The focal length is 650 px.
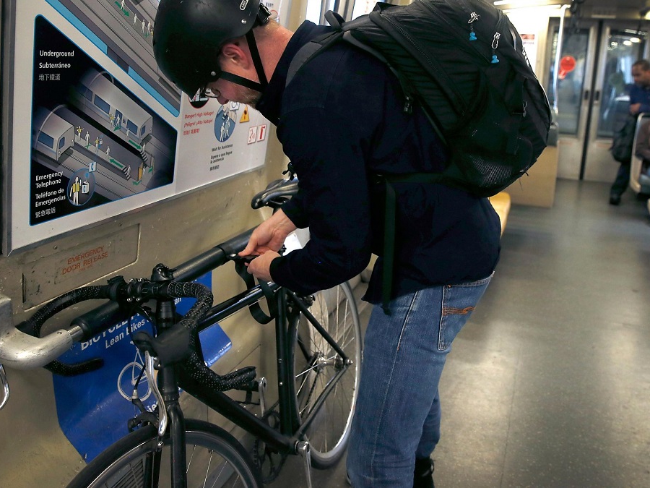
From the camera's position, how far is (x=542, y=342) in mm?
4180

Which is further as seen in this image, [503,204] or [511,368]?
[503,204]

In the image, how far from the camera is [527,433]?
3138 millimetres

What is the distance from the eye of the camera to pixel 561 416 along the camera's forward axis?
3290 mm

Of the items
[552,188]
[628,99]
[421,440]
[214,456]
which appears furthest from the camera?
[628,99]

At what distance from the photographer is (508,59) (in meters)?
1.45

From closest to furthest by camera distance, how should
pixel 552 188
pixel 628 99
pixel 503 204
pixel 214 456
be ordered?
1. pixel 214 456
2. pixel 503 204
3. pixel 552 188
4. pixel 628 99

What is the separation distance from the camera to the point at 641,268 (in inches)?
227

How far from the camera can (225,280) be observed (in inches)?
102

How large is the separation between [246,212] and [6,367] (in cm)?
130

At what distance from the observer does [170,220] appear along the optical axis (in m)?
2.15

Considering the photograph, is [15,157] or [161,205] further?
[161,205]

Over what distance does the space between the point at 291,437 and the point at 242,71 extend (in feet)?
4.46

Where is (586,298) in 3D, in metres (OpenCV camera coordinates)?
(2.02, 0.42, 4.98)

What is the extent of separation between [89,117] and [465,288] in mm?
1026

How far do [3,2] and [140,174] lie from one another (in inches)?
26.0

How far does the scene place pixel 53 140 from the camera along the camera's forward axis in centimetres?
150

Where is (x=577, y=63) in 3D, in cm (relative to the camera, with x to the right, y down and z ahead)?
(411, -294, 1047)

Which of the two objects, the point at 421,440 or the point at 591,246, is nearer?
the point at 421,440

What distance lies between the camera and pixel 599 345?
4135 millimetres

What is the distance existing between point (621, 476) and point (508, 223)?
496 cm

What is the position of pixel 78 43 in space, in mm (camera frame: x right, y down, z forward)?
(-555, -452, 1503)

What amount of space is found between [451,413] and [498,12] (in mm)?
2285
